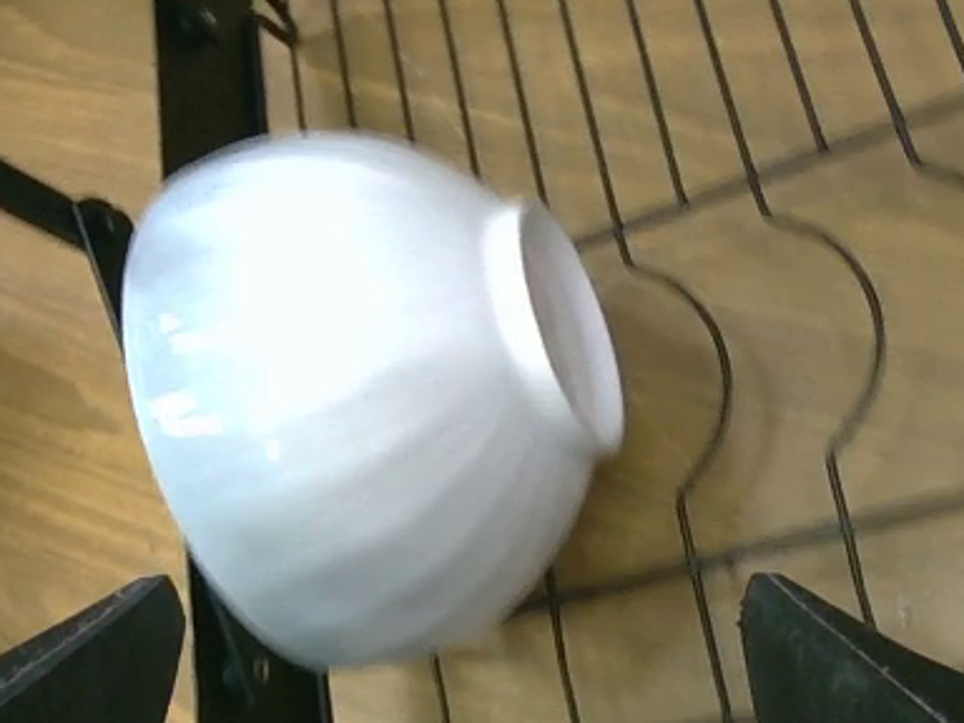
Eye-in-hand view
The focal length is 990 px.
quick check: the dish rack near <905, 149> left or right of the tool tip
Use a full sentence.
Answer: With respect to the fingers, the dish rack near <905, 149> is located on the right.
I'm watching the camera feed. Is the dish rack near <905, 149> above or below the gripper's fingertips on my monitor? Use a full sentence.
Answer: The dish rack near <905, 149> appears above the gripper's fingertips in the frame.
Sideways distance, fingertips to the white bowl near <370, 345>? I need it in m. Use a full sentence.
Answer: The off-center distance of the white bowl near <370, 345> from the gripper centerline is 0.015 meters to the left.
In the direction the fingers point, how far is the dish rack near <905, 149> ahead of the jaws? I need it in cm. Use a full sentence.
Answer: Only counting the approach direction, the dish rack near <905, 149> is forward of the fingertip plane by 14.4 centimeters.
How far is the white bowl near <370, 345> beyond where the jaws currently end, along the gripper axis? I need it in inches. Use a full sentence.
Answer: The along-axis distance from the fingertips to the white bowl near <370, 345> works out to 1.7 inches.
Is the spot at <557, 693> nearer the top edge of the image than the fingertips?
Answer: No.
